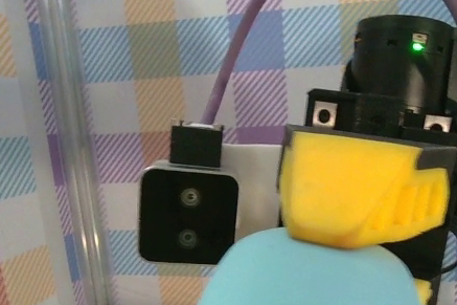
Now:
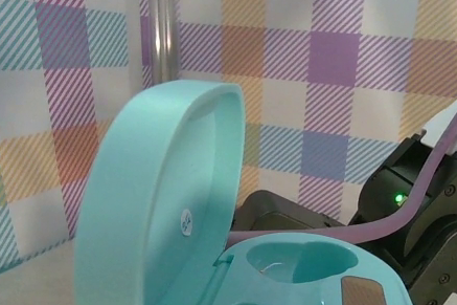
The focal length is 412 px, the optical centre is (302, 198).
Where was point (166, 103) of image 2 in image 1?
moved
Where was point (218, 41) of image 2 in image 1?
[138, 149]
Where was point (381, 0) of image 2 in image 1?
[303, 90]
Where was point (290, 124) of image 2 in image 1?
hidden
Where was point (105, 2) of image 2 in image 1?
[0, 129]
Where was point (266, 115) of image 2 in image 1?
hidden
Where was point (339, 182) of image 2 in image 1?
hidden
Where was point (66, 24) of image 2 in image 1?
out of view
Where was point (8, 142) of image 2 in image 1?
out of view
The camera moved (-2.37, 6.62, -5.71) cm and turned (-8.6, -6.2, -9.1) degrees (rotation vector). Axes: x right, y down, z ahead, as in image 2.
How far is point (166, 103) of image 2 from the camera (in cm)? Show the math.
Same point in image 1: it moved, so can't triangulate
Depth ≈ 5.8 cm
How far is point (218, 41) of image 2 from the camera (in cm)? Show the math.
Same point in image 1: (138, 149)
Lens distortion: small
With the camera's turn undone = (138, 149) rotated by (8.6, 6.2, 9.1) degrees = (198, 66)
Parallax in y = 66 − 41 = 25 px
Pixels from centre = 66 − 198 = -132 px
Depth = (focal length × move down − pixels from centre × move ahead) ÷ parallax = (412 × 6.62 − (-132) × (-5.71)) ÷ 25 = (2727.44 − 753.72) ÷ 25 = 1973.72 ÷ 25 = 78.9 cm
